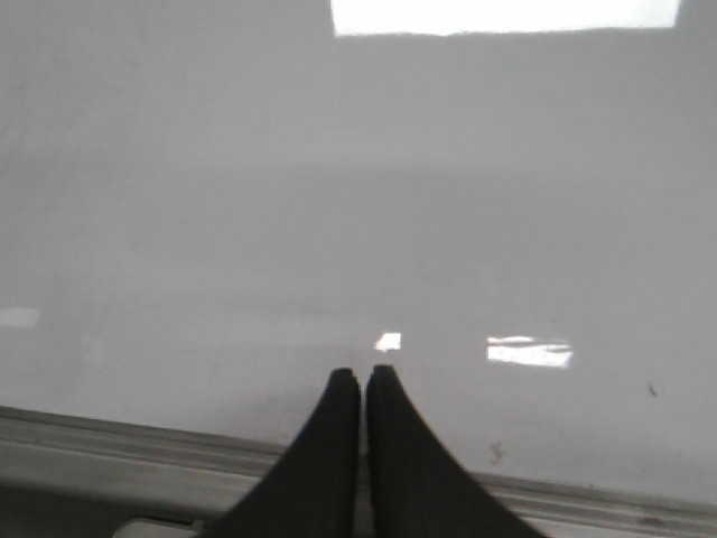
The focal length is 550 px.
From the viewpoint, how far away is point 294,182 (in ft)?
0.51

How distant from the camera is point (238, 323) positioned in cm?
15.4

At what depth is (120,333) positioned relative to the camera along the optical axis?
0.16 meters

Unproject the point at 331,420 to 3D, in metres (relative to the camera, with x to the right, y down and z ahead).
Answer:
(-0.005, 0.027, 0.089)

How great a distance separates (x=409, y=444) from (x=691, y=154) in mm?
121

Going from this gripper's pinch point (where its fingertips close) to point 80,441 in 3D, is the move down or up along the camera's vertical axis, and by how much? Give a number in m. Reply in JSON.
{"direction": "down", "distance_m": 0.019}

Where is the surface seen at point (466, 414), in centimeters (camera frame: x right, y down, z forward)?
(2.7, 4.2, 14.6)

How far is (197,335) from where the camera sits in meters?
0.15

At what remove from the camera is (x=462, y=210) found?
0.15 m

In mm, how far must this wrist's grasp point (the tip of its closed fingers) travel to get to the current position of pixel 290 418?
40

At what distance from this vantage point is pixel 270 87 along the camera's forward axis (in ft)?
0.52

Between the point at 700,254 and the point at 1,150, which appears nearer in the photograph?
the point at 700,254

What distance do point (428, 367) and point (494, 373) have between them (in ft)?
0.06

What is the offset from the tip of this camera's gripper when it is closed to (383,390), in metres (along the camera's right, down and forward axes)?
(0.003, -0.007, -0.016)

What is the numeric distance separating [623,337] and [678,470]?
3.5 centimetres

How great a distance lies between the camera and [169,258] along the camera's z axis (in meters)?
0.16

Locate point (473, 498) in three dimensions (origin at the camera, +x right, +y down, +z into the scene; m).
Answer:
(0.013, 0.029, 0.067)

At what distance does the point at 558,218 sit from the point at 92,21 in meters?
0.15

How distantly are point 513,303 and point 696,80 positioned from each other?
8.0 cm

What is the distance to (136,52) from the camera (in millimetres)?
164

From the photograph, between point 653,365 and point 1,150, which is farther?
point 1,150

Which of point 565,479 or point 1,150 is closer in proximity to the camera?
point 565,479

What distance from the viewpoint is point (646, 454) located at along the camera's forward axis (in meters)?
0.14

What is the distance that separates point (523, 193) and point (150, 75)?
113 mm

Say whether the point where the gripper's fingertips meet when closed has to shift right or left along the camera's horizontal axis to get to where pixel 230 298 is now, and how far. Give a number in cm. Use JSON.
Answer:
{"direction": "left", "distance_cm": 3.8}
